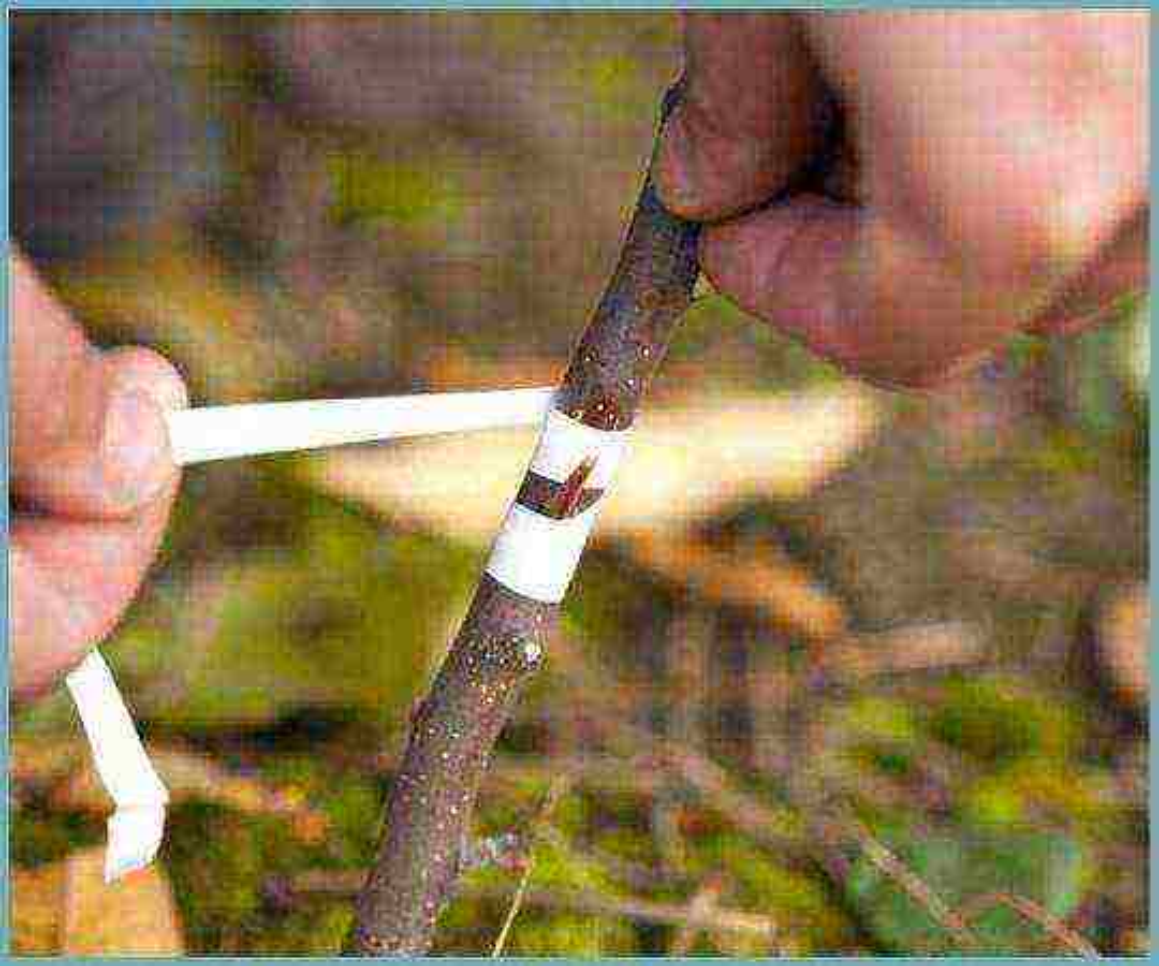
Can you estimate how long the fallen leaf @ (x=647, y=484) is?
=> 0.097 m
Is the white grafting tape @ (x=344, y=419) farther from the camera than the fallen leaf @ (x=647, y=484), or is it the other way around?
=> The fallen leaf
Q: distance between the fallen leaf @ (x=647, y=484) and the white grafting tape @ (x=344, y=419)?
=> 0.159 m
